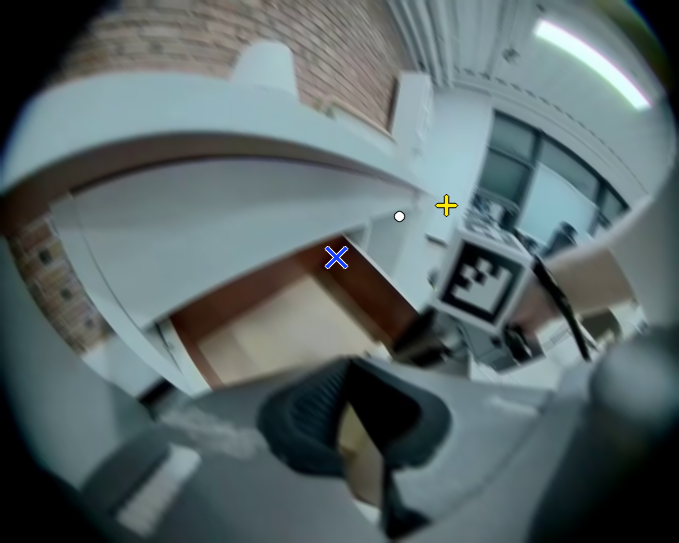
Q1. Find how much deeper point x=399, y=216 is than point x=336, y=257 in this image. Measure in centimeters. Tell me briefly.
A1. Something like 37 cm.

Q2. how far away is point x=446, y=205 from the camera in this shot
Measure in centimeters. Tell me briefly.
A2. Maybe 205 cm.

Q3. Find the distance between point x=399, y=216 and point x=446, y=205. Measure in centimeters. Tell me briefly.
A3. Estimated: 204 cm.

